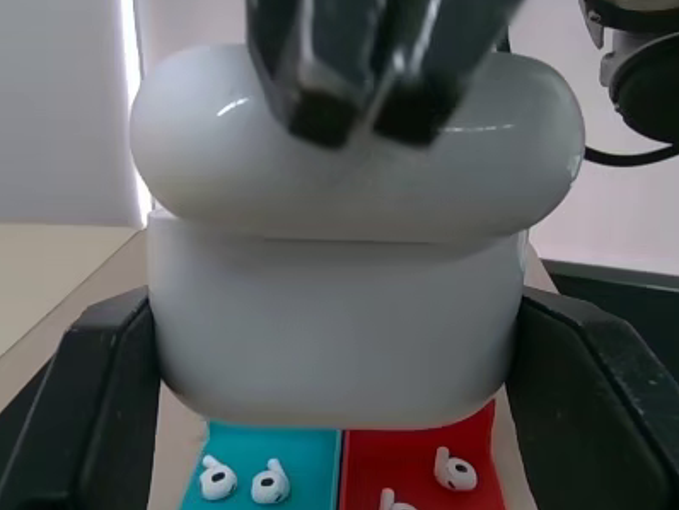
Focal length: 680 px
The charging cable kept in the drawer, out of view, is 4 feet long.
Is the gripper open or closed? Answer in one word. Open
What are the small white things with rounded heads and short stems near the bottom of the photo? They are wireless earbuds.
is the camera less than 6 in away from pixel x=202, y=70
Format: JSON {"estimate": true}
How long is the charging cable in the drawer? The charging cable in the drawer is 4 feet long.
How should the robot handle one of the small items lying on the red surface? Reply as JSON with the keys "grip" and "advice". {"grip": "gentle", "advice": "Pick it up lightly by its sides and avoid squeezing or dropping it."}
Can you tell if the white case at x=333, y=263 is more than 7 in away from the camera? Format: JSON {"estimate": false}
